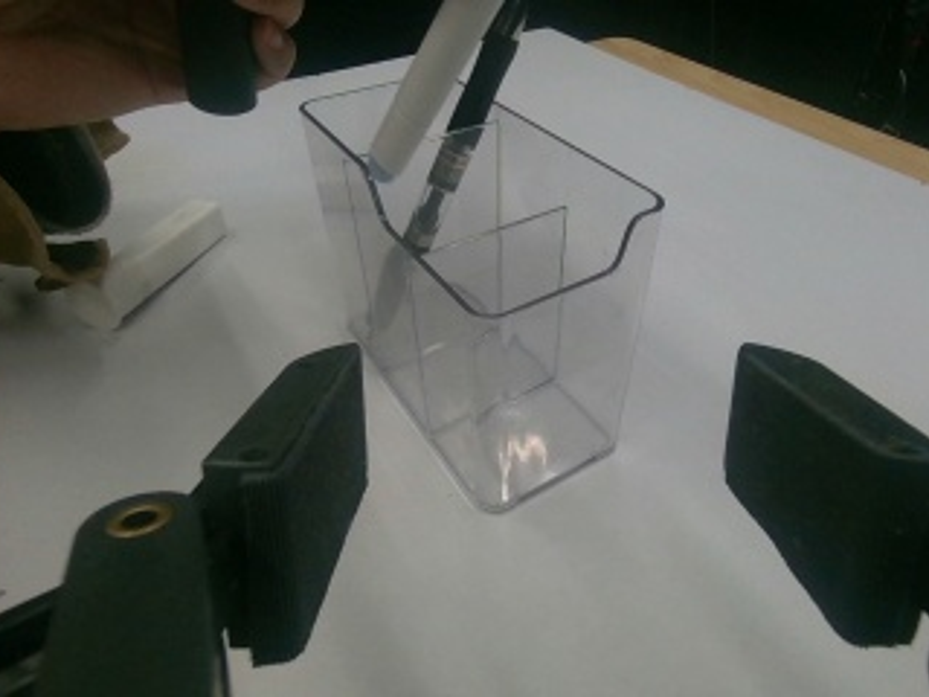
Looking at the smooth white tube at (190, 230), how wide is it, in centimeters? 2.4 cm
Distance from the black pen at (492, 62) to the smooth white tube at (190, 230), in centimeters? 19.2 cm
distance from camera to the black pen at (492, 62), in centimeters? 21.4 cm
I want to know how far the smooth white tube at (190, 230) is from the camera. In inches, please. 12.8 in
